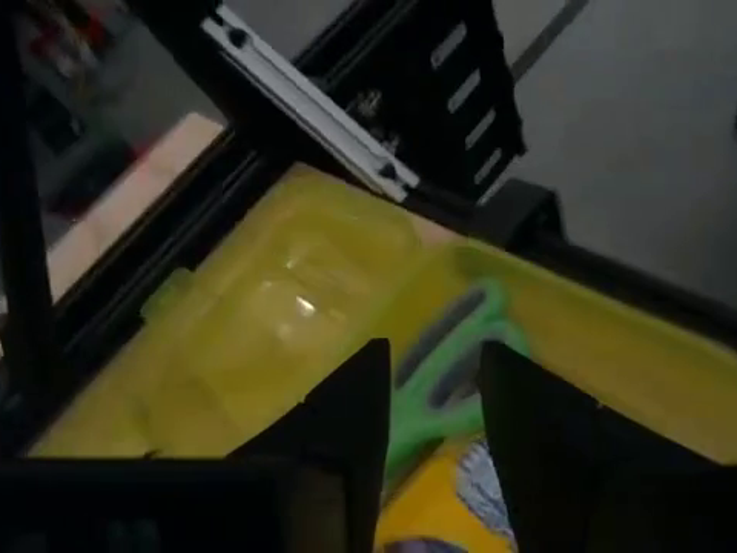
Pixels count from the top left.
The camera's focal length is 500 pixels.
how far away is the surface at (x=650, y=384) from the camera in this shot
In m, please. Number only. 0.169
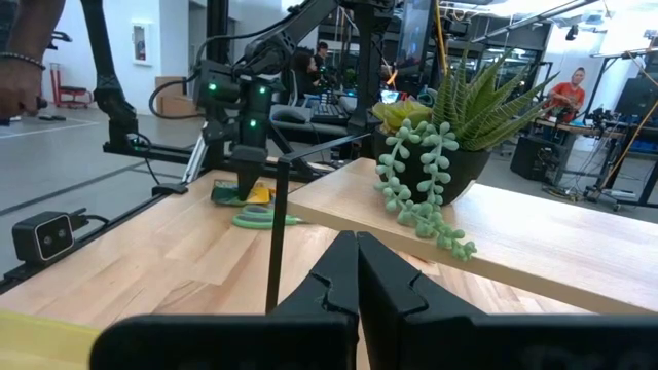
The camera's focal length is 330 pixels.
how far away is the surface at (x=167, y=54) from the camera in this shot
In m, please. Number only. 5.150
